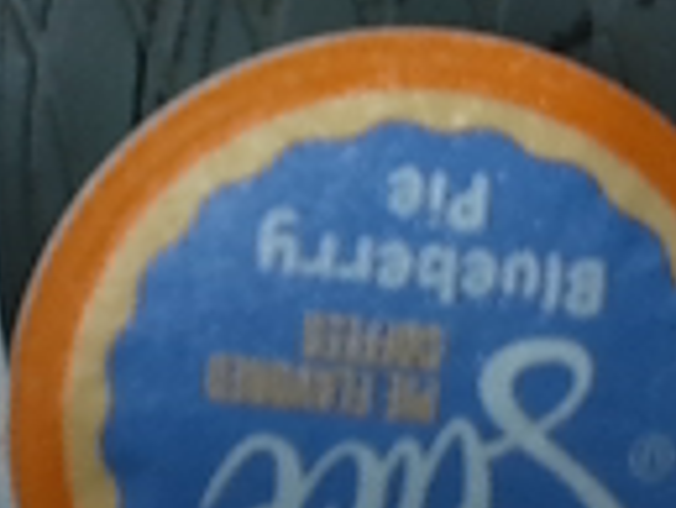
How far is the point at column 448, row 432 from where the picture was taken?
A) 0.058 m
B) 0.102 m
B)
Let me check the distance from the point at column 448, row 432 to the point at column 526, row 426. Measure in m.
0.005 m
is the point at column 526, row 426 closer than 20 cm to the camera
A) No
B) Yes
B)
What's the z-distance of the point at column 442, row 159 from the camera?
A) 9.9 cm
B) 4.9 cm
A)
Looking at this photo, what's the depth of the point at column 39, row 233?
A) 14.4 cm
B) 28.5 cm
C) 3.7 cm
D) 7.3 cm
A)
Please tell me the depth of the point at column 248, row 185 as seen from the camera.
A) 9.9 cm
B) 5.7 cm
A)
